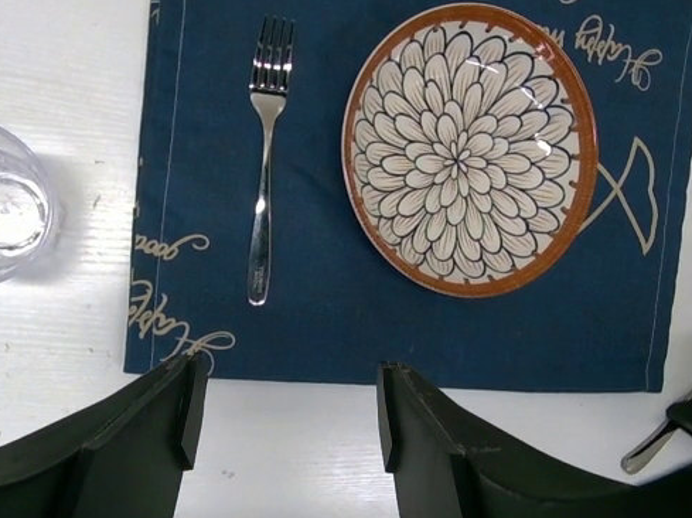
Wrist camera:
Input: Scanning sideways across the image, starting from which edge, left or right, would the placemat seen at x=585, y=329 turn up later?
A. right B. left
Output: B
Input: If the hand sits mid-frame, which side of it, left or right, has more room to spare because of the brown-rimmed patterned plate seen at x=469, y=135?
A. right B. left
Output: B
